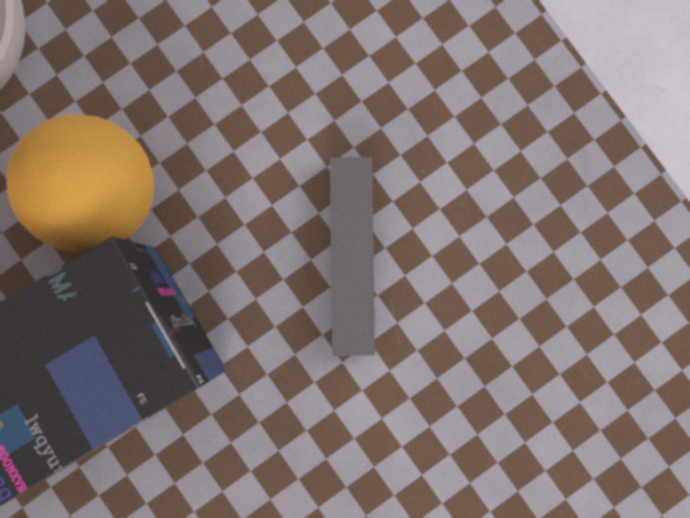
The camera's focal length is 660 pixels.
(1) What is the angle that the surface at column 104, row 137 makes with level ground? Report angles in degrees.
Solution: 50°
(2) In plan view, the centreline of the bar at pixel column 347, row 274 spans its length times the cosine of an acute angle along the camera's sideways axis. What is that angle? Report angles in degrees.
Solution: 89°
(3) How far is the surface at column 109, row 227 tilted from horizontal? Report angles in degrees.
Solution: 63°
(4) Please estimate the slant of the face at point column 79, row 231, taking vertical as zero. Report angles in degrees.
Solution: 39°
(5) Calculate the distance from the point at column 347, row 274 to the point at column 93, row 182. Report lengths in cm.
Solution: 13 cm
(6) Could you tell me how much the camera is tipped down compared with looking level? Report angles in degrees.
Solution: 87°
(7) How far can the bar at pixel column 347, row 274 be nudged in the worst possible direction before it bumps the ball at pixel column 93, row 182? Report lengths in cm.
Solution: 9 cm
